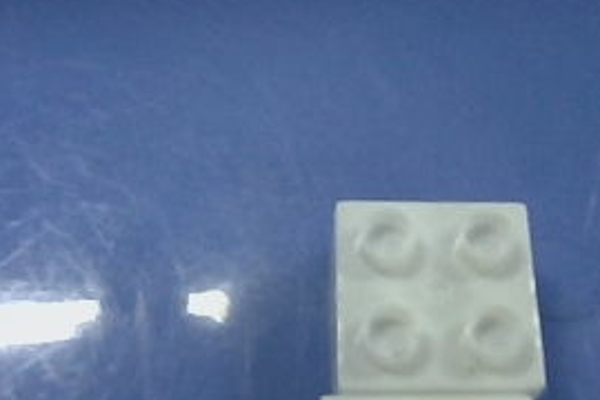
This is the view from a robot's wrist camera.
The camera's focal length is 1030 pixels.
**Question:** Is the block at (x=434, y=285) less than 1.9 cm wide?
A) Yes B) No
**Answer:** B

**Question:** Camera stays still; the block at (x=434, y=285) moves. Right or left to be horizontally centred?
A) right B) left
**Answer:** B

